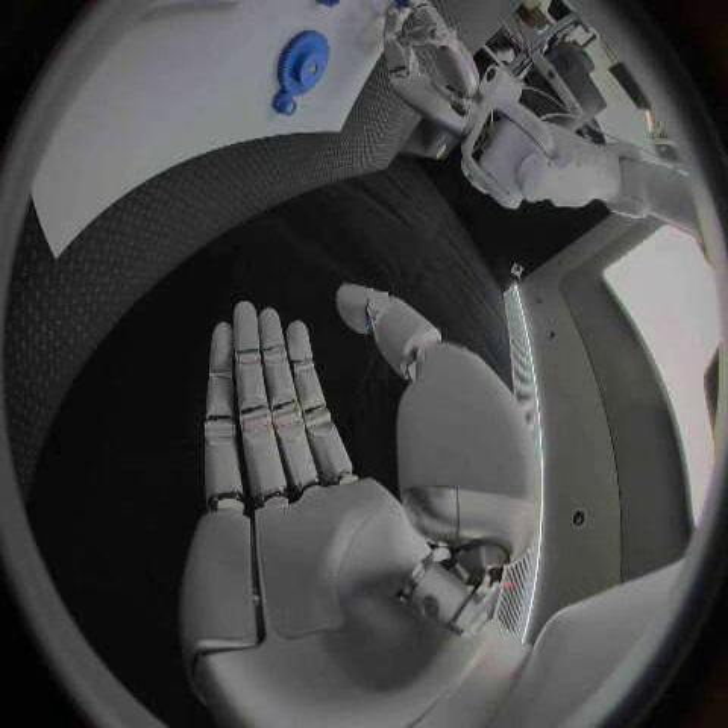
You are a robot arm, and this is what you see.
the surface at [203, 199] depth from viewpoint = 0.166 meters.
